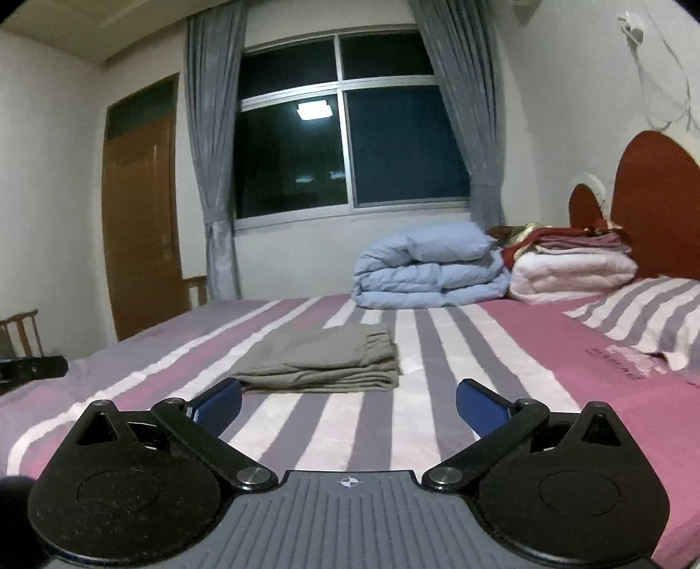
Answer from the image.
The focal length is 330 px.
### From the camera's point of view, which is nearer: the point at 280,263 or the duvet at 429,267?
the duvet at 429,267

### Could you work out the distance between the point at 565,114 and the point at 493,170, in centimetres? A rough figure will do.
~61 cm

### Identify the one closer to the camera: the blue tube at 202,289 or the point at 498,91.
not in the image

